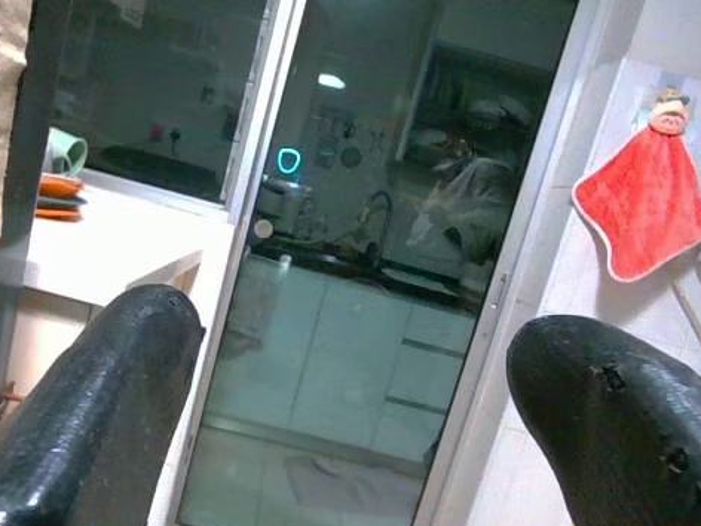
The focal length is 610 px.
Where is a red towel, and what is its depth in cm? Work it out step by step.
Location: (645, 202)
Opposite edges: (623, 145), (687, 250)
Apparent size = √((687 - 623)² + (250 - 145)²) = 123 px
Physical size ≈ 21.2 cm
Depth = focal length · physical size / apparent size = 610 · 21.2 / 123 = 105.1 cm
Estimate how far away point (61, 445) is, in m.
0.060
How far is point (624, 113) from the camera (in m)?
1.085
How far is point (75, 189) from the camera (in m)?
0.952
